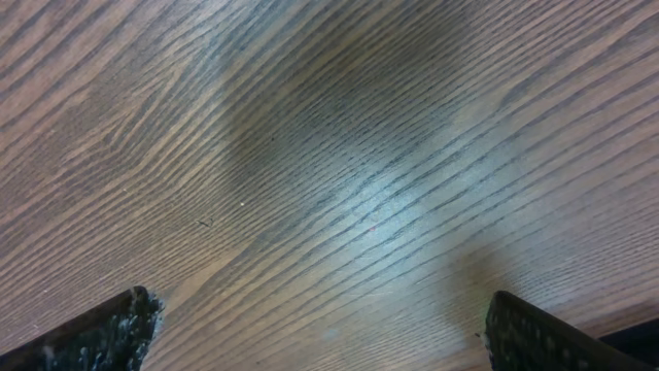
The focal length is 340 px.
Measured in 3D, the distance from the surface at 77,134 to the surface at 102,300 is 12cm.
In terms of distance to the camera, between the surface at 125,341 and the surface at 310,167 the larger belongs to the surface at 310,167.
From the viewpoint of this photo, the surface at 45,276 is 22cm away.
Out of the surface at 224,310 and the surface at 77,134, the one further from the camera is the surface at 224,310.
The surface at 640,302 sits 22cm from the camera.
The distance from the surface at 224,310 to the surface at 45,276 is 12cm.
